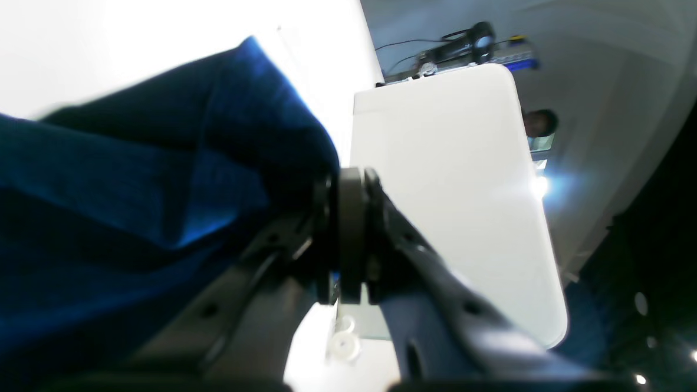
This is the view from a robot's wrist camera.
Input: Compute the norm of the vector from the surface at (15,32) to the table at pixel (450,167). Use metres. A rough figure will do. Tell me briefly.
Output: About 0.8m apart.
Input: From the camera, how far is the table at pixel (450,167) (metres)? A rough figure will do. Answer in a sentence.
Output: That's 0.8m.
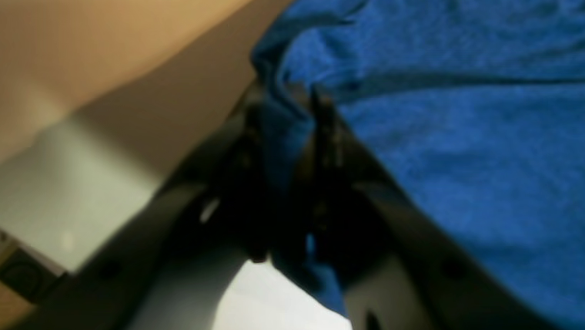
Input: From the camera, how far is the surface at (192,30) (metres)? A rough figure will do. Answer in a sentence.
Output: That's 0.2m.
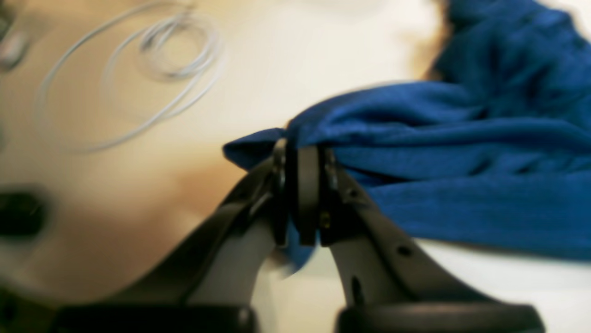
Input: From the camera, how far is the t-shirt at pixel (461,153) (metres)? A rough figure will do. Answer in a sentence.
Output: That's 0.2m.
